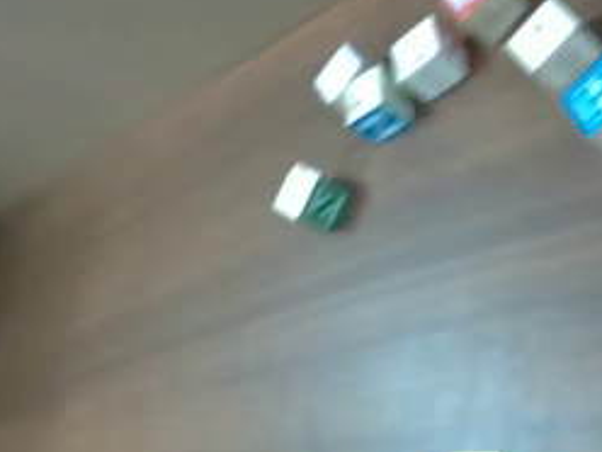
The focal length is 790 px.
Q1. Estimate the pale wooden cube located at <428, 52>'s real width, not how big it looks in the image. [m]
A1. 0.044 m

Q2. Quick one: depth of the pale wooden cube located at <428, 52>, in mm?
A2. 460 mm

